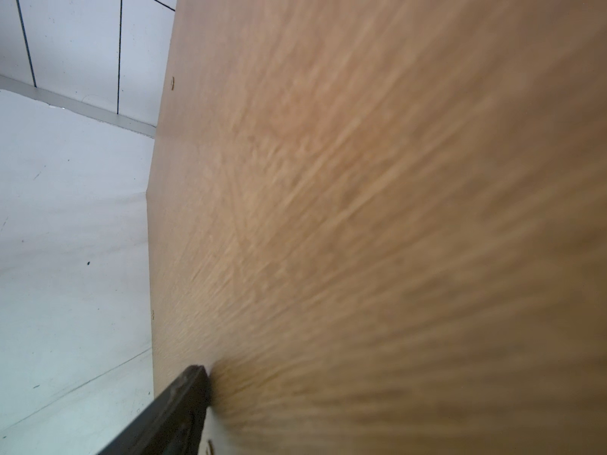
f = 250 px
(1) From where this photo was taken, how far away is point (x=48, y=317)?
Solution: 0.202 meters from the camera.
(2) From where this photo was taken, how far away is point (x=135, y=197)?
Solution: 0.284 meters from the camera.
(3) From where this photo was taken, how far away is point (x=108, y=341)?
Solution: 0.215 meters from the camera.
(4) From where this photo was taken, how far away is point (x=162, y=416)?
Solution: 0.070 meters from the camera.
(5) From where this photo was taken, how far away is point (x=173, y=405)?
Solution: 0.076 meters from the camera.
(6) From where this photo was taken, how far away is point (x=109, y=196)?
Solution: 0.270 meters from the camera.
